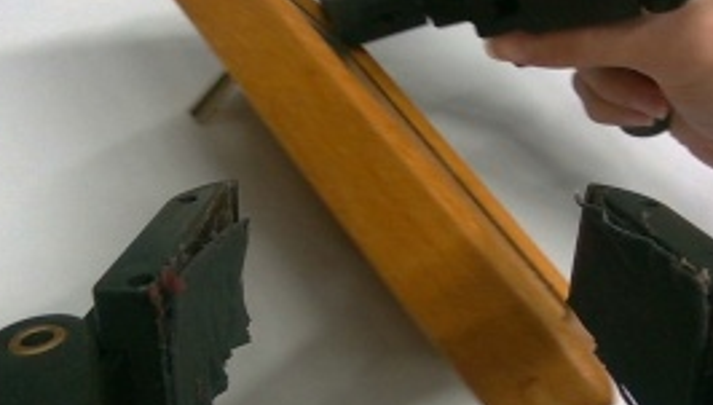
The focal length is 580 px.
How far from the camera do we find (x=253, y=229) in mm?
201

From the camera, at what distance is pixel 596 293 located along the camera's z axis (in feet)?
0.316

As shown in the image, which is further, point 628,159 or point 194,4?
point 628,159

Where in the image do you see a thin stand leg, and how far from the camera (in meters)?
(210,95), 0.221 meters

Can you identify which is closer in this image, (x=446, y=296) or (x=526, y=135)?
(x=446, y=296)

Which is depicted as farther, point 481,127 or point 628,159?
point 628,159

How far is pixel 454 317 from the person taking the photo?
0.130m

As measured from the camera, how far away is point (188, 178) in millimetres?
203

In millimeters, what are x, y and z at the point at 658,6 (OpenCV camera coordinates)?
(91, -59, 175)

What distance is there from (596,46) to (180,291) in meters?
0.167

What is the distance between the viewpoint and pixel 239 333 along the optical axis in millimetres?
105

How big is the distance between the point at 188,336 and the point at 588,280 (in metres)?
0.066

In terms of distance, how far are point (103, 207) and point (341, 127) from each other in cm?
8.8

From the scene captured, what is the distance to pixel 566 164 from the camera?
302 mm

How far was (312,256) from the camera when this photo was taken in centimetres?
20.4

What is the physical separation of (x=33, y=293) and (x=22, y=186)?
0.037 metres

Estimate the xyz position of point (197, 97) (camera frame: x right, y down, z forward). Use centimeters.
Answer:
(-6.2, -4.1, 22.7)

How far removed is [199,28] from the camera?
16.5 centimetres
